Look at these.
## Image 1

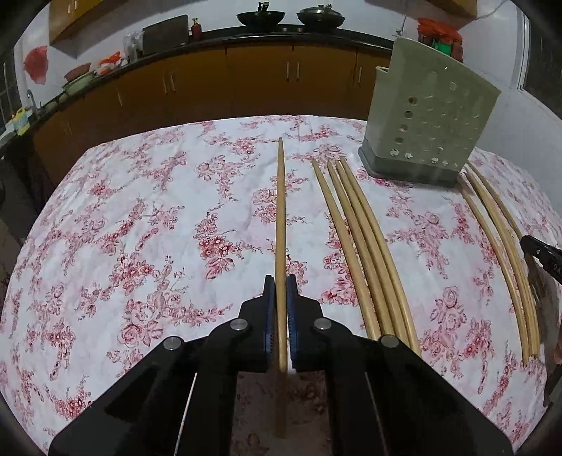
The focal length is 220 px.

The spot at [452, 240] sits 0.152 m from the camera.
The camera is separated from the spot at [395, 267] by 0.137 m.
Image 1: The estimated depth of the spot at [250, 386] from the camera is 0.092 m.
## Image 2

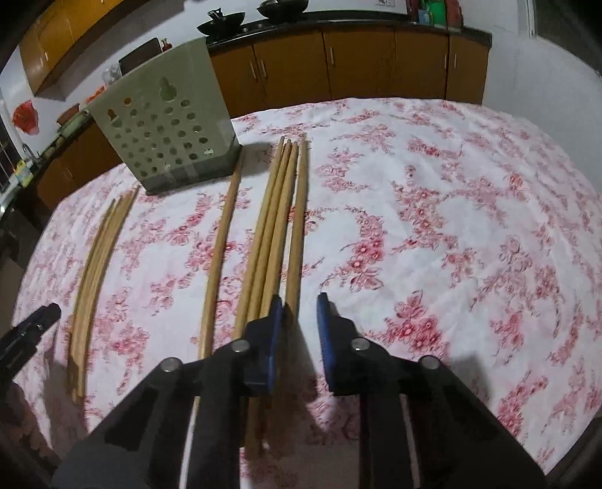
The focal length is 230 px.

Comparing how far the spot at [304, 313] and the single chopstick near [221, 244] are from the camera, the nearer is the spot at [304, 313].
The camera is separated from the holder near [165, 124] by 0.168 m.
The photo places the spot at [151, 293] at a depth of 0.155 m.
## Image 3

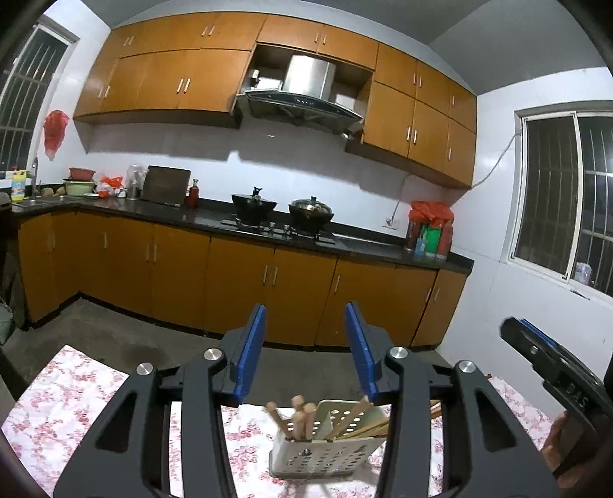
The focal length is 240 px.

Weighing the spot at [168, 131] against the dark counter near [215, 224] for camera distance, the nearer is the dark counter near [215, 224].
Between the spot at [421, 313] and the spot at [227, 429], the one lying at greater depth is the spot at [421, 313].
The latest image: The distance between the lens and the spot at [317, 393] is 1.158 m.
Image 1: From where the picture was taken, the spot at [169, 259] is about 0.141 m away.
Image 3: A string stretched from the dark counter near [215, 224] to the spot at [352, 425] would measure 1.291 m.
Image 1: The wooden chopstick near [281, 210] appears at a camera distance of 0.168 m.
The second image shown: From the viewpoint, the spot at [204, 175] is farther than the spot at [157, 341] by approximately 0.093 m.
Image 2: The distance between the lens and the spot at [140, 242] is 0.191 m.
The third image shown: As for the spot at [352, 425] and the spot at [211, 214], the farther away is the spot at [211, 214].
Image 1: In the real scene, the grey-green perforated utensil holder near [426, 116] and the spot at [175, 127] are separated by 0.333 m, point to point.
